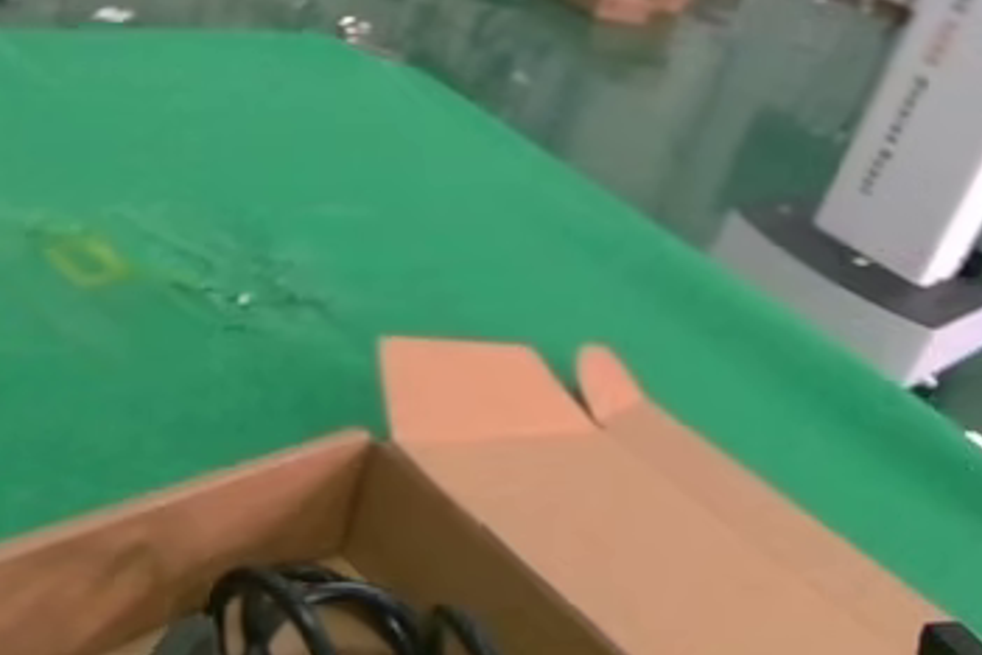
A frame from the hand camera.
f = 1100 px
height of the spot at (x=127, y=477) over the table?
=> approx. 0.0cm
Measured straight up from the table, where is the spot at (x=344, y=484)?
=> approx. 3.5cm
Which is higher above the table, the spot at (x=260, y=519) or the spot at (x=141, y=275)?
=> the spot at (x=260, y=519)
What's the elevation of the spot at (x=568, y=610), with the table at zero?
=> approx. 5.0cm
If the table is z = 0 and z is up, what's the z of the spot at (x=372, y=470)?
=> approx. 4.1cm
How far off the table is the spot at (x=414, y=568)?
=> approx. 2.2cm
